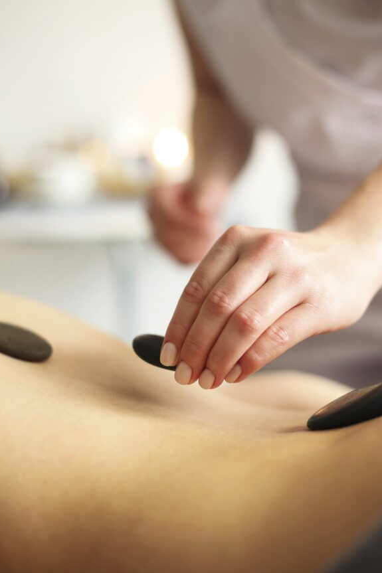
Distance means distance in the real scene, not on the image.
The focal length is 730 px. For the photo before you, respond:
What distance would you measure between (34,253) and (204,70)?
1.74 meters

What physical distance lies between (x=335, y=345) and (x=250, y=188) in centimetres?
211

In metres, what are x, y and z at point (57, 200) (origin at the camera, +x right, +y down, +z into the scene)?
(-0.45, -0.29, 2.45)

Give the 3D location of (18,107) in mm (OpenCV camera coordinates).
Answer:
(-675, -704, 2860)

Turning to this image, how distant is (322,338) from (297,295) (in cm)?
55

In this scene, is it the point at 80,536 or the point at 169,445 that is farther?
the point at 169,445

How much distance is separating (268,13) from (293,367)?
50 centimetres

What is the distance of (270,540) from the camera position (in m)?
0.34

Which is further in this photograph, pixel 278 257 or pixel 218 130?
pixel 218 130

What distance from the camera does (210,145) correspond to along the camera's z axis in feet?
4.19

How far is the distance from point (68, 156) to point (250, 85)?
5.48ft

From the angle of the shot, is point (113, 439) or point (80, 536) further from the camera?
point (113, 439)

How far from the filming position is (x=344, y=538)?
326 millimetres

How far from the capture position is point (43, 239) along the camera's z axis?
214 centimetres

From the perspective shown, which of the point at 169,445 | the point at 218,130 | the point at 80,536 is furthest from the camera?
the point at 218,130

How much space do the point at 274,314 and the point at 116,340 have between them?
26 cm

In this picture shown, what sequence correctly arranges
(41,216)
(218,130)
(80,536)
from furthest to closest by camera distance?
(41,216) > (218,130) > (80,536)

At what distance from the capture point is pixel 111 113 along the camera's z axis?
9.73 ft

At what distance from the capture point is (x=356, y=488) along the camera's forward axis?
35cm

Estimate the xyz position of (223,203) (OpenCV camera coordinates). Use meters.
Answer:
(0.06, -0.14, 1.25)

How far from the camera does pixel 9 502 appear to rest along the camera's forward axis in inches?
16.2

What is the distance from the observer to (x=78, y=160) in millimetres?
2558

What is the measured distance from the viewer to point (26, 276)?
2.90 meters
